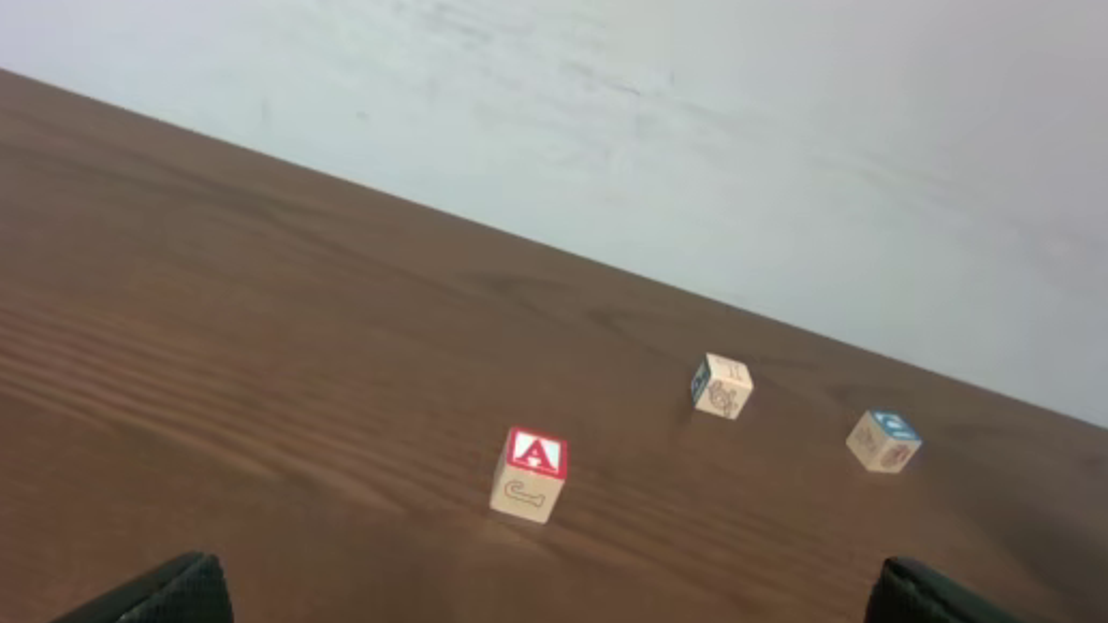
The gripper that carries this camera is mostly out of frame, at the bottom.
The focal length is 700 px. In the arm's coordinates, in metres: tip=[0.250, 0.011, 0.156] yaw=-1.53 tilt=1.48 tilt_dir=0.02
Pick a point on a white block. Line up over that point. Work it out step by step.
White block: at (883, 441)
Going straight down, the gripper lands: below the picture
Error right in the picture: about 0.282 m
Error up in the picture: about 0.301 m
Picture right, in the arm's axes = (cos(yaw), sin(yaw)) = (cos(-1.53), sin(-1.53)) = (0.041, -0.999)
Picture up, in the arm's axes = (-sin(yaw), cos(yaw)) = (0.999, 0.041)
Move = error right * picture right + error up * picture up = 0.282 * (0.041, -0.999) + 0.301 * (0.999, 0.041) = (0.312, -0.269) m
Goal = tip + move = (0.250, 0.011) + (0.312, -0.269) = (0.562, -0.258) m
Length of the move = sqrt(0.312^2 + (-0.269)^2) = 0.412 m
Lined up already (within 0.02 m)? 0.412 >= 0.02, so no
